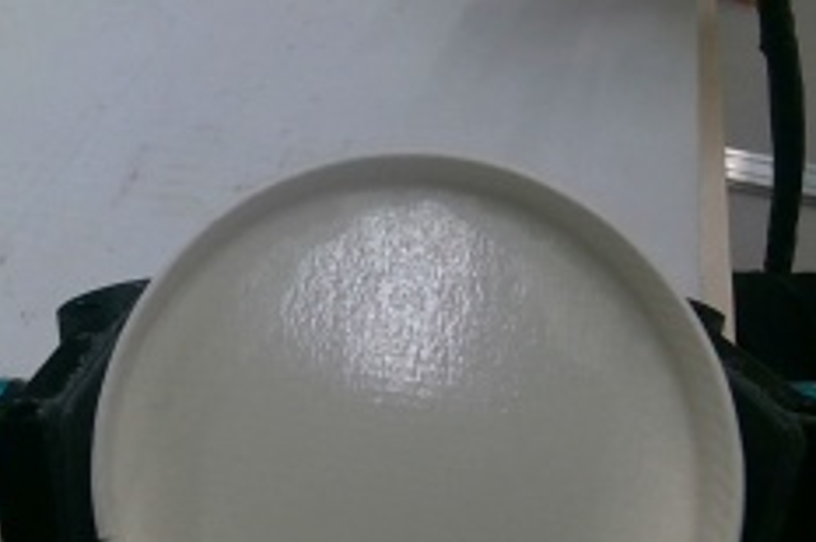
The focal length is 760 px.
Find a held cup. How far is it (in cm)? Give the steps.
Position in the image: (411, 473)
Endpoints: (96, 451), (737, 451)
Size in pixels = 737 - 96 = 641 px
Actual size ≈ 6.3 cm
Depth = focal length * actual size / size in pixels = 760 * 6.3 / 641 = 7.5 cm
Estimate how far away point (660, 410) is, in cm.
7.8
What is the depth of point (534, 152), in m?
0.369
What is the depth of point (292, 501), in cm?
7.6
